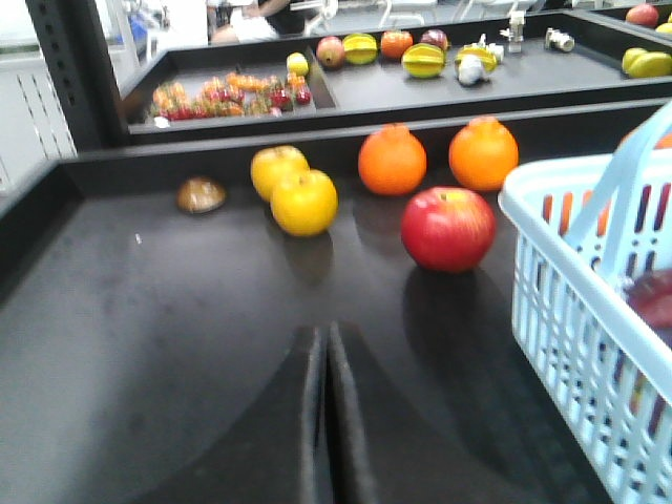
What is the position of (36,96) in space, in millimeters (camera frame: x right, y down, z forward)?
(-846, -393, 1506)

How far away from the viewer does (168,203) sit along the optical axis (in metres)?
0.767

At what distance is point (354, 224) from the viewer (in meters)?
0.679

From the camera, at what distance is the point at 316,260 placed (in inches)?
23.86

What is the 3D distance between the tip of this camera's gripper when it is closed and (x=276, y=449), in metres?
0.052

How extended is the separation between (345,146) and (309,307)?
33.5 centimetres

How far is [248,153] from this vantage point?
0.778 meters

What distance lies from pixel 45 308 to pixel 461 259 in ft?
1.444

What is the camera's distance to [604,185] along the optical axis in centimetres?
28.5

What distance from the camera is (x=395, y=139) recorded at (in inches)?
27.83

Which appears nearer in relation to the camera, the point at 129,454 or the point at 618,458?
the point at 618,458

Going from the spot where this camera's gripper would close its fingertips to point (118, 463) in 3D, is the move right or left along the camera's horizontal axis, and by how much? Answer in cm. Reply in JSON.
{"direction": "left", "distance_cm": 15.1}

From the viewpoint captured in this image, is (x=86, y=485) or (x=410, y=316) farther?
(x=410, y=316)

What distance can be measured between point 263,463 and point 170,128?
0.866m

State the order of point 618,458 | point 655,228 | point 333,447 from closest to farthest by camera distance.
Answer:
1. point 333,447
2. point 618,458
3. point 655,228

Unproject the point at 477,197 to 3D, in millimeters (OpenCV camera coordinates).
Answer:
(159, -35, 544)

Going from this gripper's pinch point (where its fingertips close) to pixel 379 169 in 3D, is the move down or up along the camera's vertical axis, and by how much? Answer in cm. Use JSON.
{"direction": "up", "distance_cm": 11.4}

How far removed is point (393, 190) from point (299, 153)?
14.3 centimetres

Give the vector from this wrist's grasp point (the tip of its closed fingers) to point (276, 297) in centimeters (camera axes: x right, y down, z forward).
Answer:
(-5.3, 4.1, 42.3)

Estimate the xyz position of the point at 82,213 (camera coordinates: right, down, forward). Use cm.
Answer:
(-35.5, -2.5, 75.2)

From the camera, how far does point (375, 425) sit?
7.5cm

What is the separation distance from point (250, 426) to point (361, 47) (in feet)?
4.924

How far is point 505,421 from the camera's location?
1.266 feet

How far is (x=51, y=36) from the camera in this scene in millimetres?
724

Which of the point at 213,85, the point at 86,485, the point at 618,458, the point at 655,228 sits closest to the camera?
the point at 618,458

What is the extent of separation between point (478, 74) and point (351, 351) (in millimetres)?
1214

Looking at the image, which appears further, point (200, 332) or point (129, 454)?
point (200, 332)
